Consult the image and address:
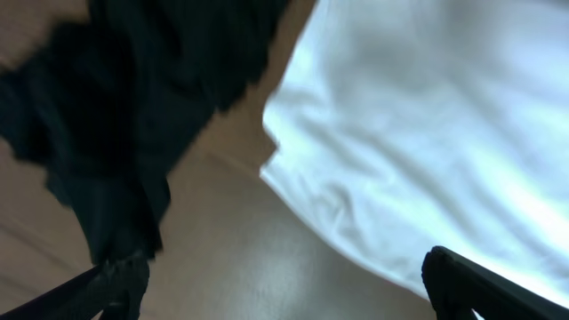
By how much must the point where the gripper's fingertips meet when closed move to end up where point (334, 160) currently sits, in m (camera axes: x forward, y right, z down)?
(0.179, 0.047, -0.034)

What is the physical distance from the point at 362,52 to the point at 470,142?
0.412ft

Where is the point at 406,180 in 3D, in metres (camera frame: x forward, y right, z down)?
(0.261, 0.109, 0.018)

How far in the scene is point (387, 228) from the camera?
26.5cm

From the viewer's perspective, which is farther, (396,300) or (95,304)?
(396,300)

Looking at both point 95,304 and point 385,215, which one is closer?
point 95,304

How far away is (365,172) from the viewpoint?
26.9cm

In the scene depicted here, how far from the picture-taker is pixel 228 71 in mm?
269

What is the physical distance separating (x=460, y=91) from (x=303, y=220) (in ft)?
0.601

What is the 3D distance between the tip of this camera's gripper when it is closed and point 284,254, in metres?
0.200

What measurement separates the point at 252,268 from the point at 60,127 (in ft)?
0.697

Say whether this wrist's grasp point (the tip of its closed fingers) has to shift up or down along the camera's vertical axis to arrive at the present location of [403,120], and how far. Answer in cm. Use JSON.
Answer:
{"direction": "up", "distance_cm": 7.0}

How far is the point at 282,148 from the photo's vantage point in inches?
11.24

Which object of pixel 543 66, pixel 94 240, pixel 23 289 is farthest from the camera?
pixel 23 289

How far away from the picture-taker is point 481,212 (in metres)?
0.248

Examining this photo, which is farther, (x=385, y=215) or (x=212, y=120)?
(x=212, y=120)

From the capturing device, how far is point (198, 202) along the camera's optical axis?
30.4 cm

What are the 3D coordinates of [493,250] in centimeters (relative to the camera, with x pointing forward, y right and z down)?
(24.7, 17.9, 7.7)

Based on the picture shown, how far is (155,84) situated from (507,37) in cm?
32.0

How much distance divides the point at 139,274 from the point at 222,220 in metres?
0.211

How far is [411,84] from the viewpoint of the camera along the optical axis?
0.260 m

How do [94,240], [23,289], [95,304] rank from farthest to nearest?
[23,289] → [94,240] → [95,304]

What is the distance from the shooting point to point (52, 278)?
0.344m

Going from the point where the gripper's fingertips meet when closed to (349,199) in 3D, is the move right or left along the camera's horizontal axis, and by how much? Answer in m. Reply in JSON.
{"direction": "right", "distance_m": 0.061}

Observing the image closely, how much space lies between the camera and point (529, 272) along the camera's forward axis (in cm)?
24.1

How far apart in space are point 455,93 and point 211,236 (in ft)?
0.888

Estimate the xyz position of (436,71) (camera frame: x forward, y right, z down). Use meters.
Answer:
(0.255, 0.134, -0.079)
